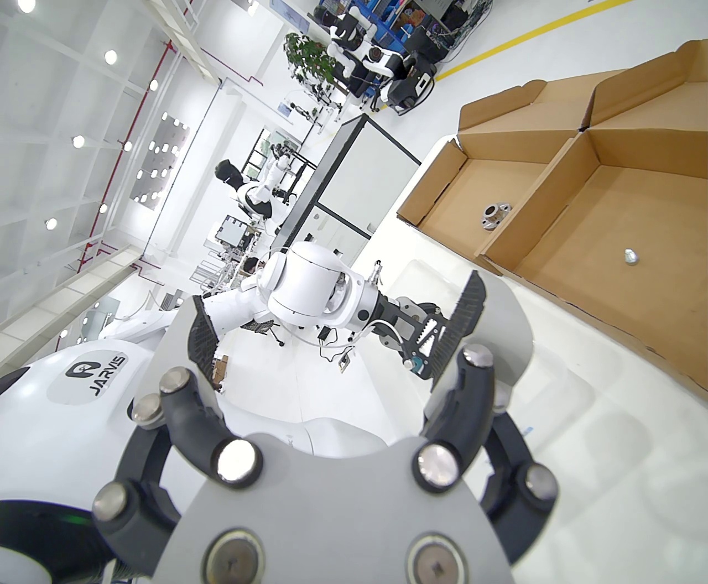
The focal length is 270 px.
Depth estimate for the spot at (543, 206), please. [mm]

362mm.

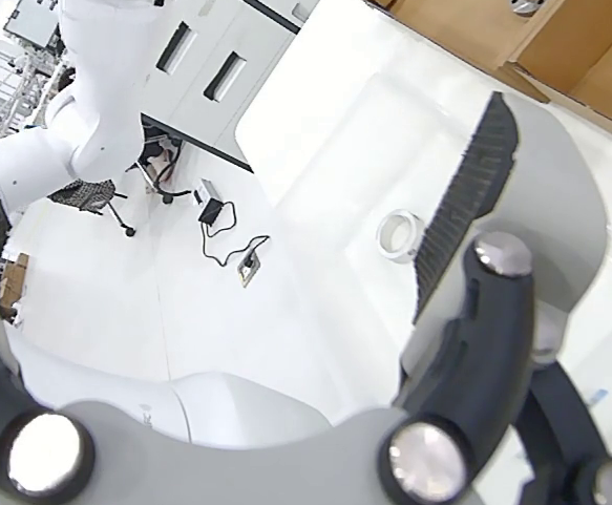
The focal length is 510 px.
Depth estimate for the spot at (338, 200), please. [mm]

610mm.

